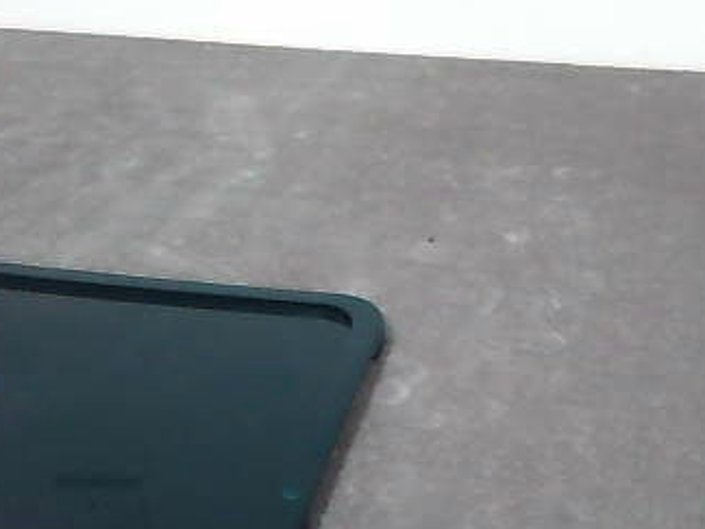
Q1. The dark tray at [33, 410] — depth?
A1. around 0.348 m

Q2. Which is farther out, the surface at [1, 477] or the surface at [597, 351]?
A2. the surface at [597, 351]

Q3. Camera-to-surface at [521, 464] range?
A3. around 0.317 m

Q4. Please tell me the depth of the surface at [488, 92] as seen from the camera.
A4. around 0.650 m

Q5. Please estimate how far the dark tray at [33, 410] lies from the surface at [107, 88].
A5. around 0.359 m

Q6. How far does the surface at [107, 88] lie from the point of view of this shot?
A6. around 0.665 m

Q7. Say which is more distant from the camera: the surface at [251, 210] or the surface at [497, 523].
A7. the surface at [251, 210]

